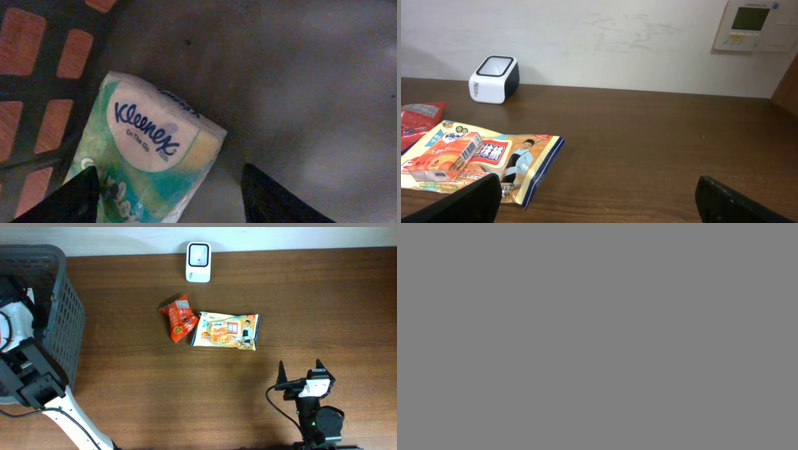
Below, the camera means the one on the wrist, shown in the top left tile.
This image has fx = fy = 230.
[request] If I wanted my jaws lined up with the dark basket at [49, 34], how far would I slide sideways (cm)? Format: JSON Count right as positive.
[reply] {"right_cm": -5}
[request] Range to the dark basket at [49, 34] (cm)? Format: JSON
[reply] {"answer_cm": 9}
